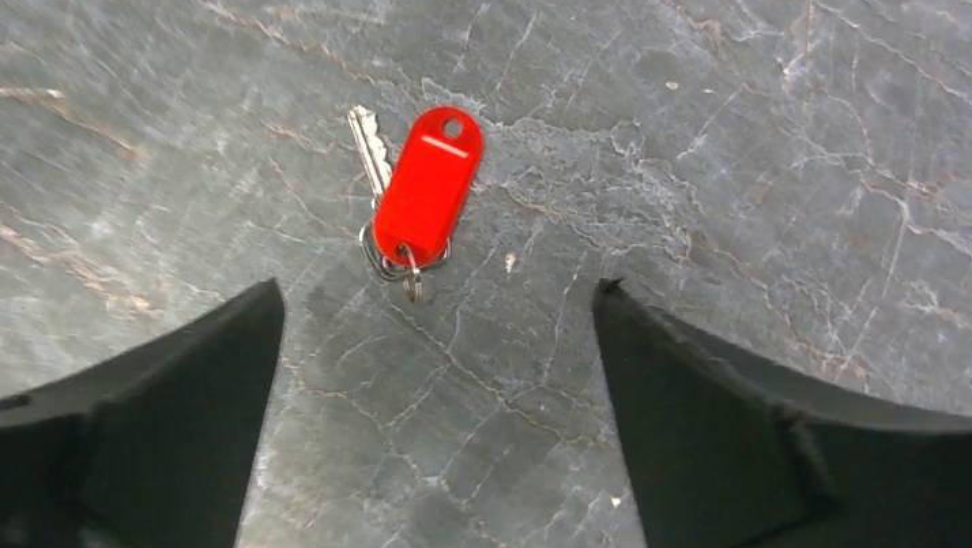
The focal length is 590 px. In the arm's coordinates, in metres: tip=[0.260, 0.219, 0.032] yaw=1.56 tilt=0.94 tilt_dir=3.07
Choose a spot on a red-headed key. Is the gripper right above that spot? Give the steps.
Red-headed key: at (424, 191)
Going straight down, the gripper lands at: (431, 287)
Offset right in the picture ~ -0.002 m
Offset up in the picture ~ 0.028 m
Picture right, in the arm's axes = (cos(yaw), sin(yaw)) = (cos(1.56), sin(1.56)) = (0.011, 1.000)
Picture up, in the arm's axes = (-sin(yaw), cos(yaw)) = (-1.000, 0.011)
Move = offset right * picture right + offset up * picture up = -0.002 * (0.011, 1.000) + 0.028 * (-1.000, 0.011) = (-0.028, -0.002) m
New position = tip + move = (0.260, 0.219) + (-0.028, -0.002) = (0.232, 0.217) m
Length of the move = sqrt((-0.028)**2 + (-0.002)**2) = 0.028 m
Lined up (within 0.02 m)? 0.028 >= 0.02, so no
